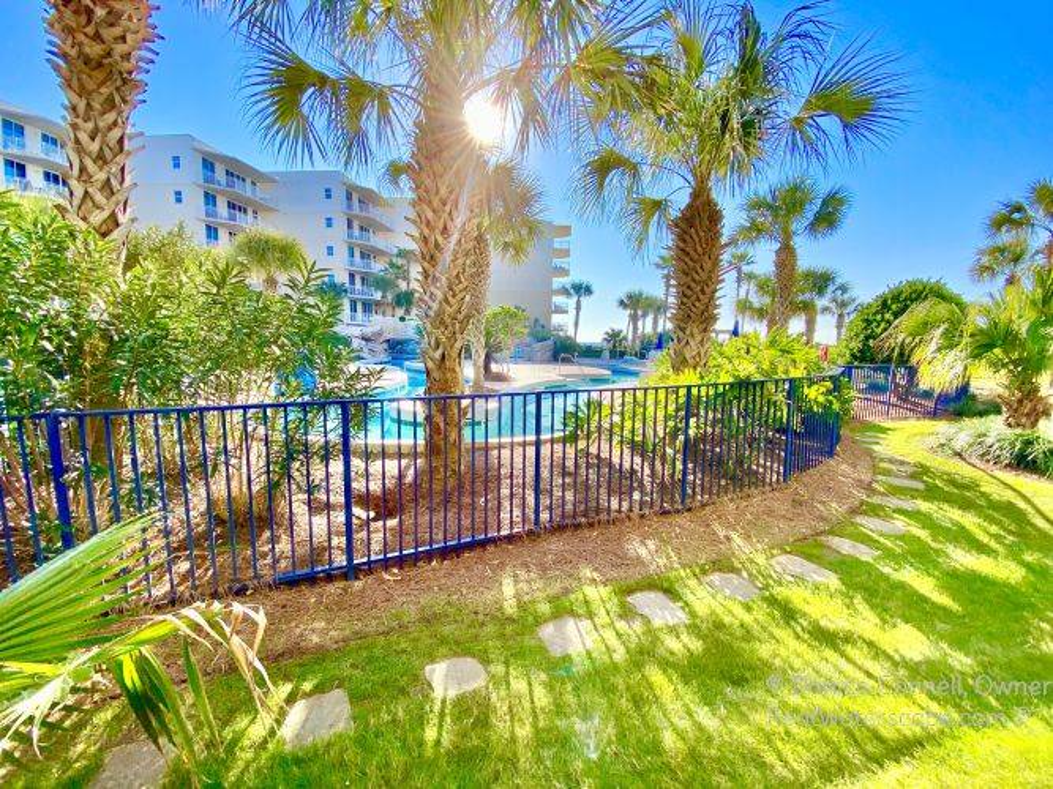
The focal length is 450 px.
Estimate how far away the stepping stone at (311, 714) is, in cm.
209.5
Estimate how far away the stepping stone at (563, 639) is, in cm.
275.4
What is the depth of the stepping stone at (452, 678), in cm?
239.1
